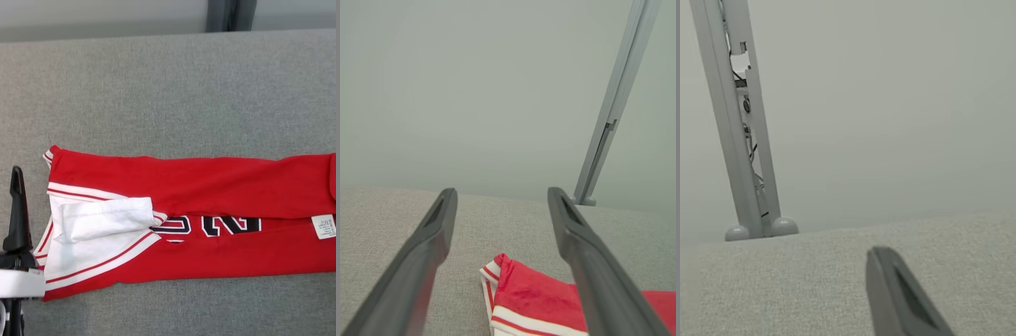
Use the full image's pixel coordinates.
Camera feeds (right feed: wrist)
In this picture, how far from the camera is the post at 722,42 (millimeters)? 649 mm
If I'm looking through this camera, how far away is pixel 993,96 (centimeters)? 70.4 cm
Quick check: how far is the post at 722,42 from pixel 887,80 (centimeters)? 22.6 cm
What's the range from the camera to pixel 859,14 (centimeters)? 65.3 cm
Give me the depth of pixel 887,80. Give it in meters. 0.684 m
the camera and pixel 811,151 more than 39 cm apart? Yes
